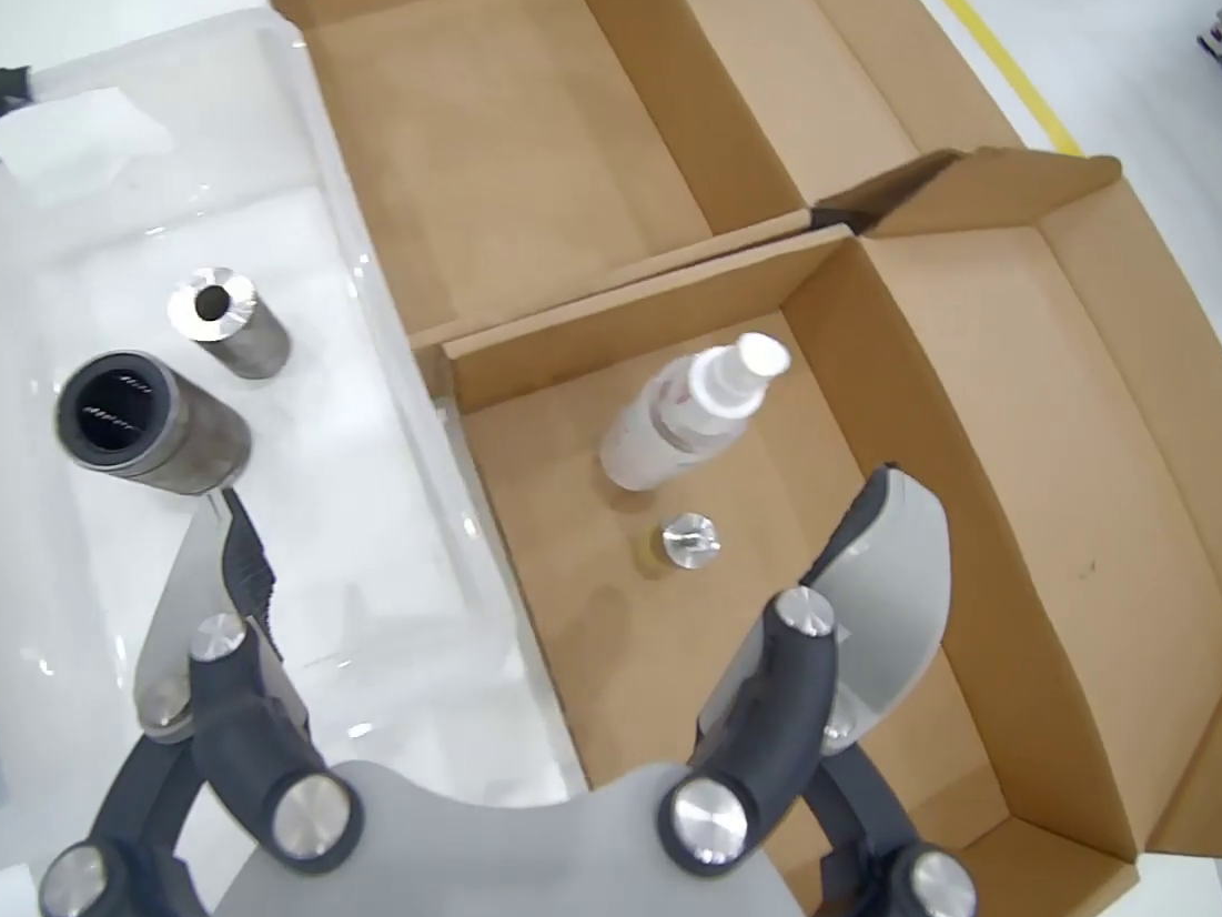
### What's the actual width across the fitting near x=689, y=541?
2.8 cm

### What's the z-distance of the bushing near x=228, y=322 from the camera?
23.9 cm

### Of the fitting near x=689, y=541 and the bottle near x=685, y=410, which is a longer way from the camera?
the fitting

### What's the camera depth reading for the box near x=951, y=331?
25.5 cm

